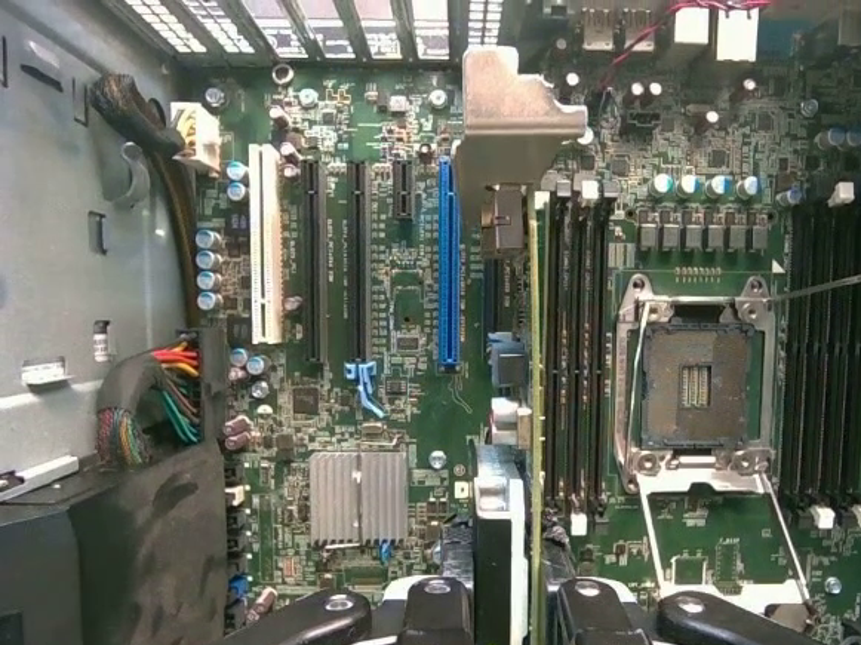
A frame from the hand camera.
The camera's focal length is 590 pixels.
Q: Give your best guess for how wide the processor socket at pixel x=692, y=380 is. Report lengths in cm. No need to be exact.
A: Roughly 5 centimeters.
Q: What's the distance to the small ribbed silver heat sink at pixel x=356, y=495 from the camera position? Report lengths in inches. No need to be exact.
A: Roughly 11 inches.
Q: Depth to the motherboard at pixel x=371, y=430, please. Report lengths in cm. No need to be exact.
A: Roughly 27 centimeters.
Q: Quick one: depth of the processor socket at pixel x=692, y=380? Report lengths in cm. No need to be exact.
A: Roughly 27 centimeters.
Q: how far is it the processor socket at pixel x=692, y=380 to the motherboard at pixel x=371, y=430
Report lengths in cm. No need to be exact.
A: Roughly 15 centimeters.
